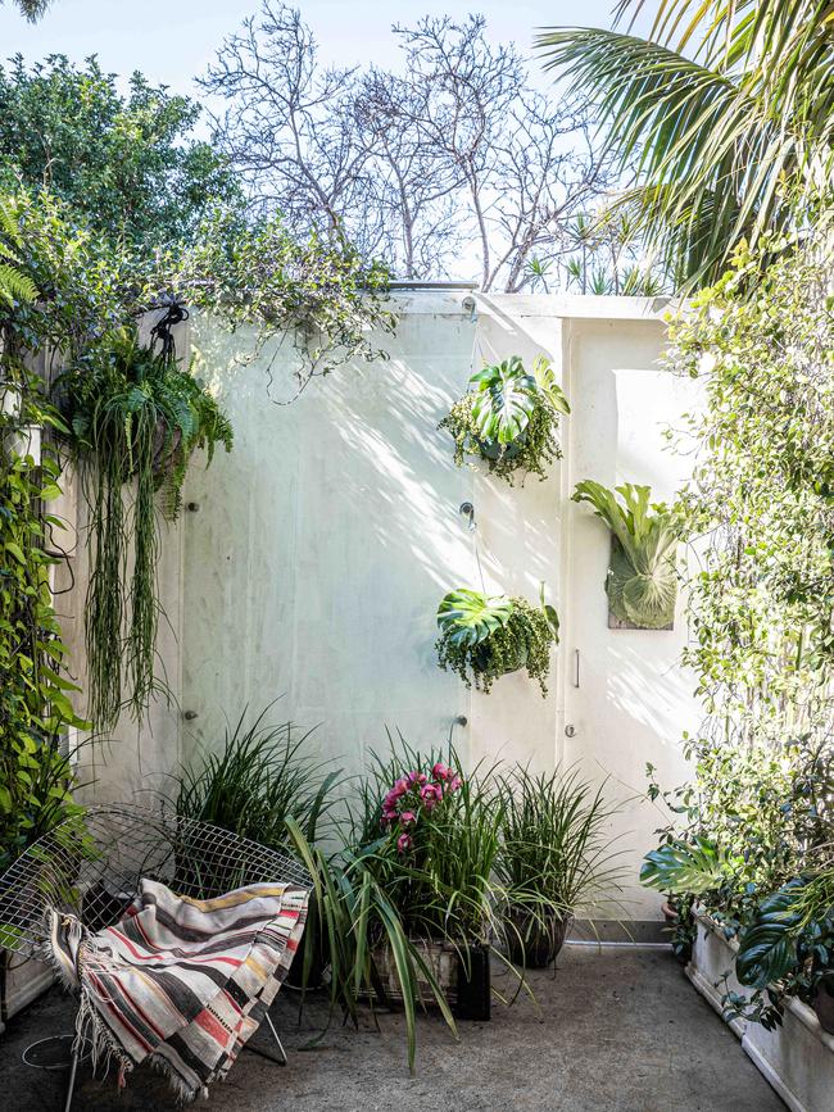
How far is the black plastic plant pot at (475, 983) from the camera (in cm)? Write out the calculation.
Endpoints: (475, 946), (472, 1021)
Actual size ~ 26.6 cm
Size in the image = sqrt((475 - 472)**2 + (1021 - 946)**2) = 75 px
Focal length ~ 870 px
Depth = focal length * actual size / size in the image = 870 * 26.6 / 75 = 308.6 cm
